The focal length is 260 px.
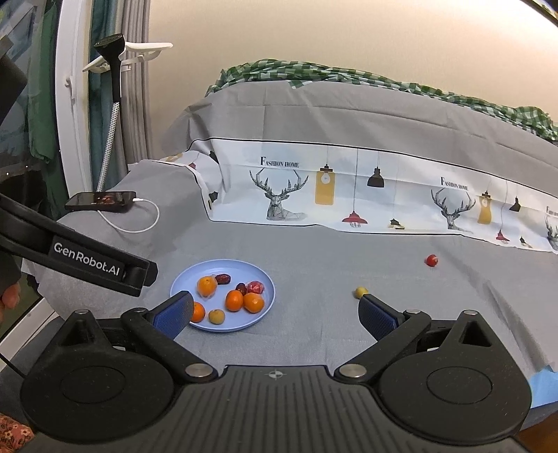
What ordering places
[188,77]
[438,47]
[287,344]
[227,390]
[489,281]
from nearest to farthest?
[227,390] → [287,344] → [489,281] → [438,47] → [188,77]

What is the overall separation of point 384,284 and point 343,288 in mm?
97

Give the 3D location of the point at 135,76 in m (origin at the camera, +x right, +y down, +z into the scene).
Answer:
(-0.613, -0.685, 0.856)

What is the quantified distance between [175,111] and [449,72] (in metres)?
1.169

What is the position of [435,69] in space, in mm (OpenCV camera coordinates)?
(610, -635, 719)

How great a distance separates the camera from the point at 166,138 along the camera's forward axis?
885 millimetres

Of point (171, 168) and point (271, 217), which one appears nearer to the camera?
point (171, 168)

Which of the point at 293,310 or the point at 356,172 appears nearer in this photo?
the point at 293,310

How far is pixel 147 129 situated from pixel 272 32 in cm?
70.3

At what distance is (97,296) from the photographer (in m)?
0.337

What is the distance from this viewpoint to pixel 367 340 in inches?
15.57

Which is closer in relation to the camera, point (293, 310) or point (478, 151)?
point (293, 310)

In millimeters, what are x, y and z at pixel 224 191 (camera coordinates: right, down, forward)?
(-170, -137, 818)

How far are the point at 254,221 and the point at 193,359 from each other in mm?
712

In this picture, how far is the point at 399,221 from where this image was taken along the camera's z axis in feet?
2.519

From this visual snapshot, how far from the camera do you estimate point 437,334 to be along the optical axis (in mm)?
76

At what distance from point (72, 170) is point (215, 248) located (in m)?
0.906

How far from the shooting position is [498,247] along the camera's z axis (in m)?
0.636

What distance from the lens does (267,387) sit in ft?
0.169

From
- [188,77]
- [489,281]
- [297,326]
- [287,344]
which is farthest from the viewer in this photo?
[188,77]

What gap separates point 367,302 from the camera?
0.117 m

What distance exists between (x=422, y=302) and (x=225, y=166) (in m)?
0.681

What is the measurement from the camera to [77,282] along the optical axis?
12.36 inches
